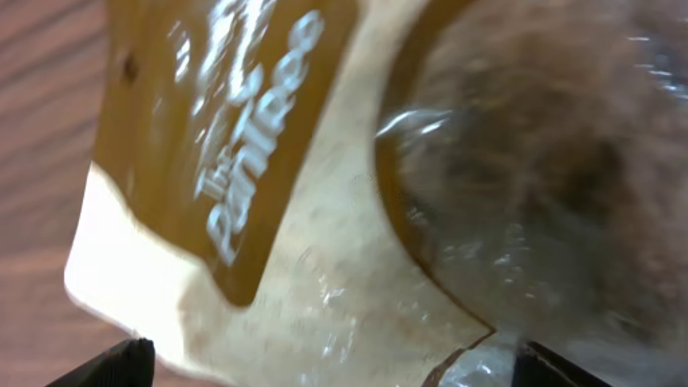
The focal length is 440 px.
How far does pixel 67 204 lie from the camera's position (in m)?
0.127

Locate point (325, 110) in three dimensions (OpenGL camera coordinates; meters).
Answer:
(-0.004, 0.020, -0.105)

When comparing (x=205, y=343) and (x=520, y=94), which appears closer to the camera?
(x=520, y=94)

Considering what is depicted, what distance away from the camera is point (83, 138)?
121 mm

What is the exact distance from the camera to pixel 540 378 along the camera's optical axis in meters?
0.083

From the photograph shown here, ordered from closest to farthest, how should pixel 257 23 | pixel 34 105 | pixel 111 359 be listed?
pixel 111 359
pixel 257 23
pixel 34 105

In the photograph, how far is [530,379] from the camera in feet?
0.283

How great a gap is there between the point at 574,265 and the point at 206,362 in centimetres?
10.3

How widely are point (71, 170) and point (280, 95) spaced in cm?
7.0

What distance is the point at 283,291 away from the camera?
117 mm

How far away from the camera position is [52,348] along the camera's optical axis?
0.141 m

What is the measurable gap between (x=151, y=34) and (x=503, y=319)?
0.114 m

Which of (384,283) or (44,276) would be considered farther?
(44,276)

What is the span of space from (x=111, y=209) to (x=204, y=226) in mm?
30

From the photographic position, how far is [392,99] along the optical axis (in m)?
0.102

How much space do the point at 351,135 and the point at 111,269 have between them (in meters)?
0.084

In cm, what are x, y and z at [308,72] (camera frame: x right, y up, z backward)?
(-0.8, 2.8, -10.3)

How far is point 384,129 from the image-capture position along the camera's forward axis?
104 millimetres

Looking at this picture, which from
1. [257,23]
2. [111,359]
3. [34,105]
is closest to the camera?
[111,359]

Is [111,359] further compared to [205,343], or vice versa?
[205,343]

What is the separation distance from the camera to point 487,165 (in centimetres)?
10.0

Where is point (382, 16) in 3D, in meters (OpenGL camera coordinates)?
(0.008, 0.039, -0.097)

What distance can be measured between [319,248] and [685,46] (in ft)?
0.291
